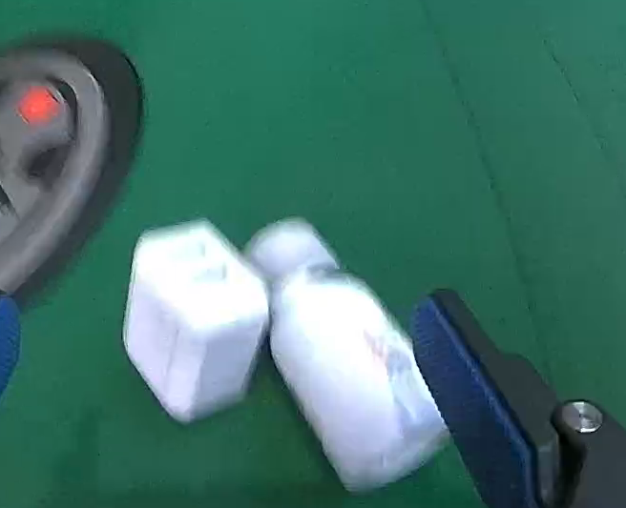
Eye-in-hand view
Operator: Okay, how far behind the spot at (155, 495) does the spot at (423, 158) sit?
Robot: Approx. 4.6 centimetres
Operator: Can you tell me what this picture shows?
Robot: A white bottle and a white block-shaped object lie side by side on a green surface, with blue-padded gripper fingers at the edges and part of a rounded grey and black object in the upper left.
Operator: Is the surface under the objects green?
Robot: Yes, it's green.
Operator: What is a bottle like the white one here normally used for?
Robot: It is normally used to hold things such as pills or liquids.
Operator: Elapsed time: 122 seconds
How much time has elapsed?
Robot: 122 seconds
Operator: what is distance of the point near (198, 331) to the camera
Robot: Approx. 16.0 centimetres
